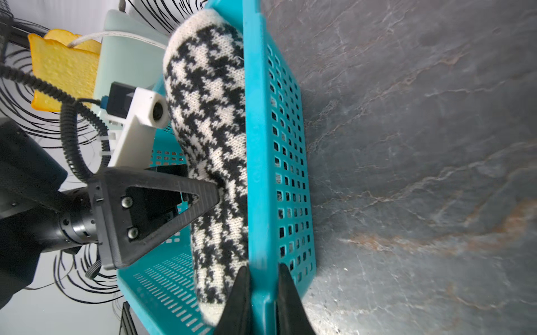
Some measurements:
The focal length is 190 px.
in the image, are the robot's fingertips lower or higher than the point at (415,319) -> In the image, the robot's fingertips appear higher than the point at (415,319).
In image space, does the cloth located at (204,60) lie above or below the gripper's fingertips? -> In the image, the cloth located at (204,60) is above the gripper's fingertips.
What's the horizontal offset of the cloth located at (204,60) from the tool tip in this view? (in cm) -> 4.8 centimeters to the left to line up with the cloth located at (204,60).
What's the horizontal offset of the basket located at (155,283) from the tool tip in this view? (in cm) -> 11.3 centimeters to the left to line up with the basket located at (155,283).
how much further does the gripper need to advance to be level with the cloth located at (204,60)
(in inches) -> Approximately 4.1 inches.
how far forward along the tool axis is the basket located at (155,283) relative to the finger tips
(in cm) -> 6.1 centimeters or so.
